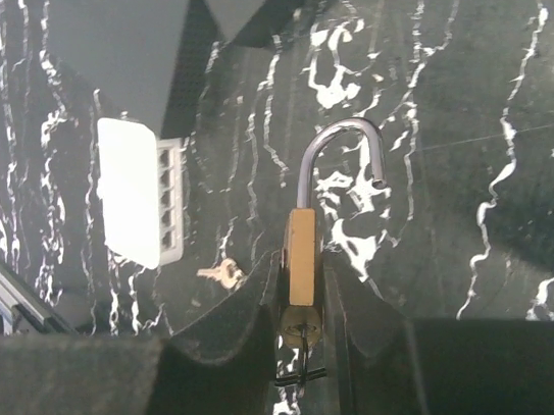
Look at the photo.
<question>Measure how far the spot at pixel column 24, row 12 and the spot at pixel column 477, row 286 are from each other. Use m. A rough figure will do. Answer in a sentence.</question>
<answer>The segment joining the spot at pixel column 24, row 12 and the spot at pixel column 477, row 286 has a length of 0.46m.</answer>
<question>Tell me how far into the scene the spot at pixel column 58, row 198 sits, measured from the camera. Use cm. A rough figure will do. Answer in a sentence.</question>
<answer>The depth of the spot at pixel column 58, row 198 is 46cm.</answer>
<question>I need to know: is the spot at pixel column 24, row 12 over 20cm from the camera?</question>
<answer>yes</answer>
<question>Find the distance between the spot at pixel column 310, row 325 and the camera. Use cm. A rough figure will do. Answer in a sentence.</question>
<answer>The camera is separated from the spot at pixel column 310, row 325 by 12cm.</answer>
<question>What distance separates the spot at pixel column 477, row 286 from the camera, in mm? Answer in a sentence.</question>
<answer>The spot at pixel column 477, row 286 has a depth from the camera of 196mm.</answer>
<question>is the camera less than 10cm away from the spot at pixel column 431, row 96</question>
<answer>no</answer>
